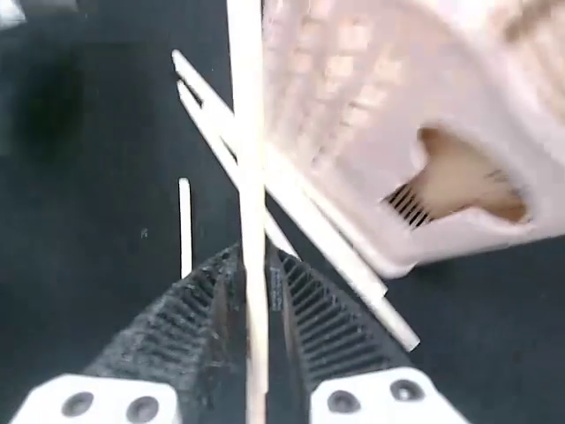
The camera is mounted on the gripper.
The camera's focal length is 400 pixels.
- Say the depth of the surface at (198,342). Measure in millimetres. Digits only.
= 91
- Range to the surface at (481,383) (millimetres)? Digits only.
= 248
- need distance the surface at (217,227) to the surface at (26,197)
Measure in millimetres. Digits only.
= 108
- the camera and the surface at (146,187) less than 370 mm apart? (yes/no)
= Yes.
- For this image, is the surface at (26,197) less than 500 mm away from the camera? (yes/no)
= Yes.
